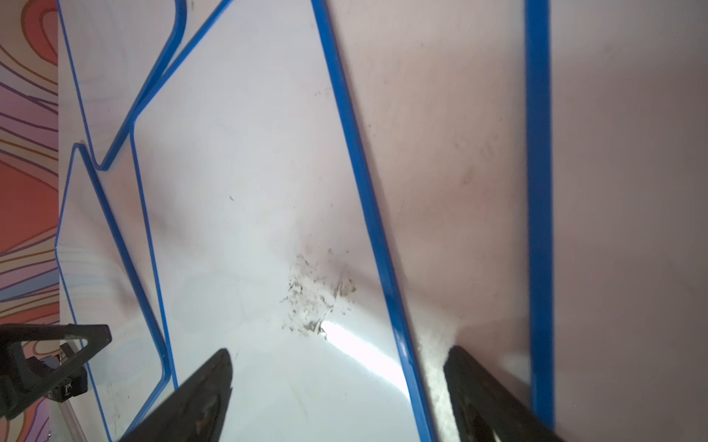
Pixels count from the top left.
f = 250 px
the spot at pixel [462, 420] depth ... 9.2 cm.
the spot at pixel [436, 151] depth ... 10.0 cm.
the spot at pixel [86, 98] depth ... 29.3 cm.
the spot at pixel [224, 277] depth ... 17.4 cm.
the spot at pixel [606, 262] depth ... 7.7 cm.
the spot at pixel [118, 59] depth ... 24.0 cm.
